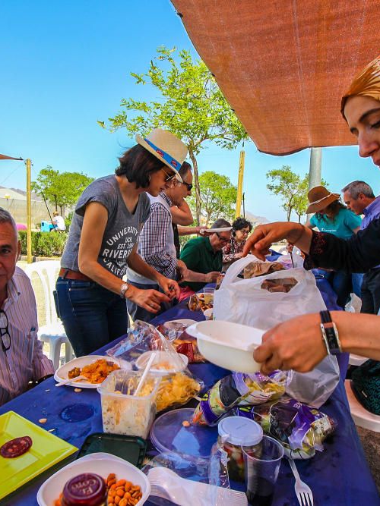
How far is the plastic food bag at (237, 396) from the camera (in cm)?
124.8
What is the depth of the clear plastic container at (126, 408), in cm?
117.9
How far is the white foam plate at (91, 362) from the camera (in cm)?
168.9
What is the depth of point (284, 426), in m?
1.144
